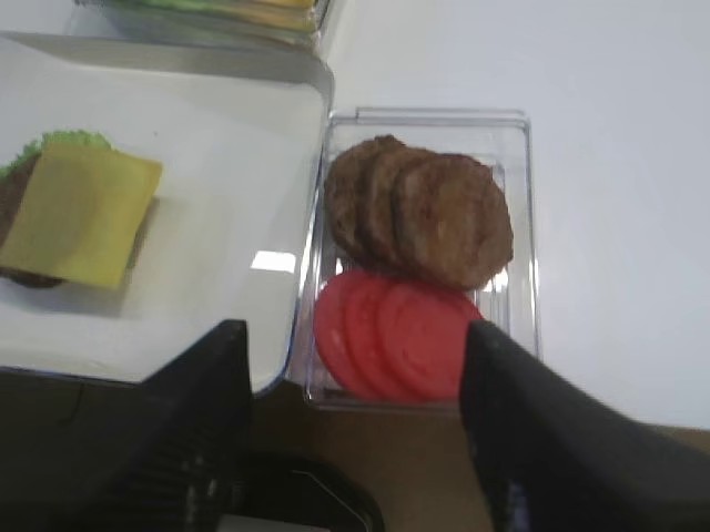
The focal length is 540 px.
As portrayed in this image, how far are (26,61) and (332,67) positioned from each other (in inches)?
9.51

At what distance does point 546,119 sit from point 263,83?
0.710 feet

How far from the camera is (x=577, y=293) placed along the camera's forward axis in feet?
1.190

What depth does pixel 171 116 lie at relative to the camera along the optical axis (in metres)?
0.417

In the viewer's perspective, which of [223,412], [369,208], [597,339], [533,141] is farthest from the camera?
[533,141]

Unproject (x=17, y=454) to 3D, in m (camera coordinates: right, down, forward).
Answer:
(-0.041, 0.025, 0.065)

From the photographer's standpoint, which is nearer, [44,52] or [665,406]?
[665,406]

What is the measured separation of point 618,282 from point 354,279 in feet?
0.585

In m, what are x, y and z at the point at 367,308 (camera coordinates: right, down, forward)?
(0.006, 0.036, 0.324)

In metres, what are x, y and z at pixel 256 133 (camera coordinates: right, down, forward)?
(-0.076, -0.087, 0.409)

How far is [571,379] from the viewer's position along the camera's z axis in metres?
0.346

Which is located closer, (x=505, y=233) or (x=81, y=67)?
(x=505, y=233)

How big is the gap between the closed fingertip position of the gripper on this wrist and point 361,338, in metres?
0.190

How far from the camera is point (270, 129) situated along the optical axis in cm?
40.9

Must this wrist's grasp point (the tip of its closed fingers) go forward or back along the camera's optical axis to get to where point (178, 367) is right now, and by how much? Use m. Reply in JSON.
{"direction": "back", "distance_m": 0.029}

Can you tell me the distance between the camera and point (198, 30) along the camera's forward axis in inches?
16.42

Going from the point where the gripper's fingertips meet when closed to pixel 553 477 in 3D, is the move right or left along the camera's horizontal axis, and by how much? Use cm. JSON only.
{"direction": "right", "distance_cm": 2.7}

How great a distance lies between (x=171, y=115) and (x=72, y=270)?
147mm

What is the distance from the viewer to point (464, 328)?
342mm

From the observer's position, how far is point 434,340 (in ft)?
1.071

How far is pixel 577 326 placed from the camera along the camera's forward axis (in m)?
0.356

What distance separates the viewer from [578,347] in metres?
0.352

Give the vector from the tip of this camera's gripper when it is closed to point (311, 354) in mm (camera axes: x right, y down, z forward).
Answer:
(-27, 36, 194)

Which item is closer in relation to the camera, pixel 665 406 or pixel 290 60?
pixel 665 406

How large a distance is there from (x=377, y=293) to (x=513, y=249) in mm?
105

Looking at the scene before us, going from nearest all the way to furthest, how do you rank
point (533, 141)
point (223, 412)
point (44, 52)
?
point (223, 412) < point (533, 141) < point (44, 52)

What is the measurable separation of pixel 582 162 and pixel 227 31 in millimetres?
280
